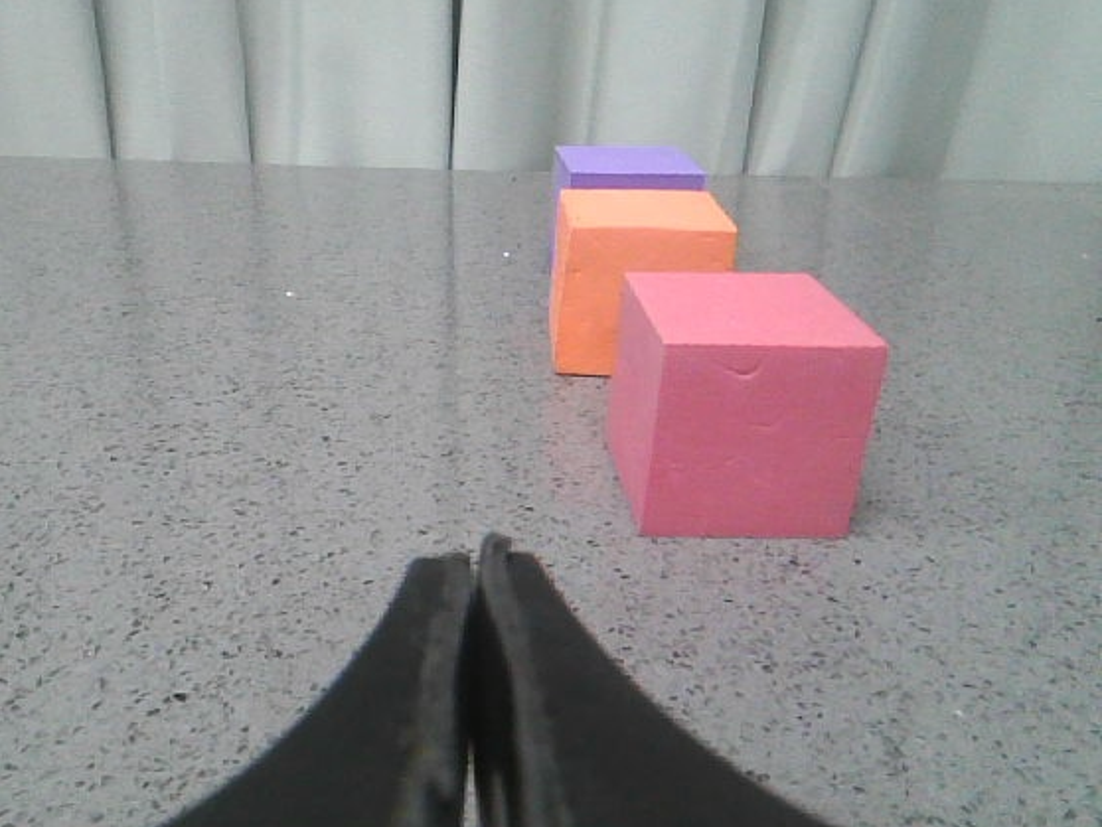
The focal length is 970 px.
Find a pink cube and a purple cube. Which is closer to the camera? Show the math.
Pink cube: pixel (749, 374), depth ≈ 25.7 cm
Purple cube: pixel (581, 166), depth ≈ 44.6 cm
Compare the depths: 25.7 < 44.6
Closer to the camera: pink cube
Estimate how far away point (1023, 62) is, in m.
0.69
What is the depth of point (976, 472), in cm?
31.7
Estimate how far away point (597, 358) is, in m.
0.37
